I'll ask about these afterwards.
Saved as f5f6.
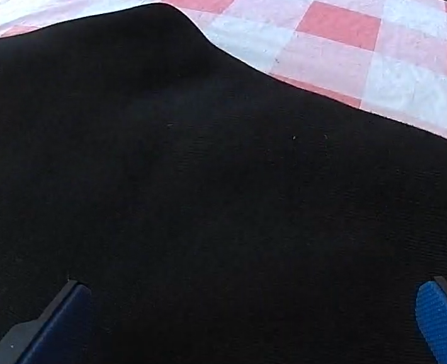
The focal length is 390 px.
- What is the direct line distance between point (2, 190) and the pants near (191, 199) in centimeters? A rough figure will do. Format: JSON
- {"result_cm": 10}
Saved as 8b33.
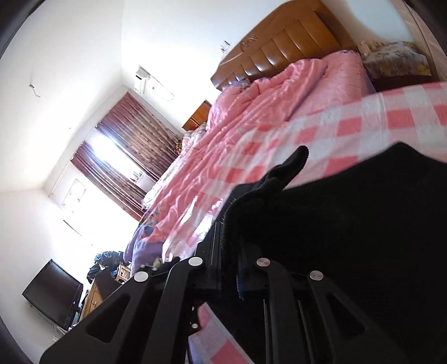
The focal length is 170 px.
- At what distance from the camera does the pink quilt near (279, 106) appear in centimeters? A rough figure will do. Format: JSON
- {"result_cm": 80}
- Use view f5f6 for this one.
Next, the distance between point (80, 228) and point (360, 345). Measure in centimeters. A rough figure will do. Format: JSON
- {"result_cm": 12}
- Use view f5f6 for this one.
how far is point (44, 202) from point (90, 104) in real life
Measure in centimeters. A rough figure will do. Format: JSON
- {"result_cm": 6}
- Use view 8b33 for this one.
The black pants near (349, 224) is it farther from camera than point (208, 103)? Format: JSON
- {"result": false}
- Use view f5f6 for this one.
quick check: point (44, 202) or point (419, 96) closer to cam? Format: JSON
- {"result": "point (44, 202)"}
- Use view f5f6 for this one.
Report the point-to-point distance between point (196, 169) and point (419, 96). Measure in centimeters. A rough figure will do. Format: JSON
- {"result_cm": 15}
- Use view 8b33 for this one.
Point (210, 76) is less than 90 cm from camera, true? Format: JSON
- {"result": false}
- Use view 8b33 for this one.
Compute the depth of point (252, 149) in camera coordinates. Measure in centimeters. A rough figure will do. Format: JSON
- {"result_cm": 55}
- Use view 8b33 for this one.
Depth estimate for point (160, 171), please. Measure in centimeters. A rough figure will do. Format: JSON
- {"result_cm": 382}
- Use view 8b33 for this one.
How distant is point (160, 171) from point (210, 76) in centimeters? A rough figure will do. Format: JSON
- {"result_cm": 246}
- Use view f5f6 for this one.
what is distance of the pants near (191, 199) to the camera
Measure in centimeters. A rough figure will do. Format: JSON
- {"result_cm": 16}
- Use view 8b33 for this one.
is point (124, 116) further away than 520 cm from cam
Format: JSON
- {"result": false}
